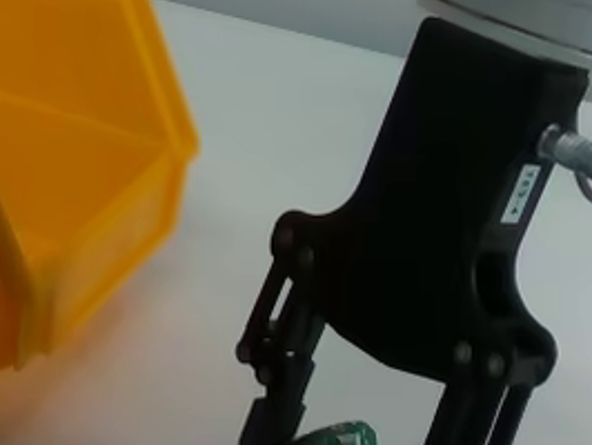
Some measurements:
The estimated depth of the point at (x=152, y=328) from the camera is 515 mm.
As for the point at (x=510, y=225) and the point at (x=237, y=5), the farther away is the point at (x=237, y=5).
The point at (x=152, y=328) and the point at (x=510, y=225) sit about 194 mm from each other.
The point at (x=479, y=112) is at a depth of 345 mm.
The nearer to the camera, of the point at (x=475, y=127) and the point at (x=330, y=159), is the point at (x=475, y=127).
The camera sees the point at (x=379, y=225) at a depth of 366 mm.
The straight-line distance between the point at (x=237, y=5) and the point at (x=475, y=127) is 563 mm.
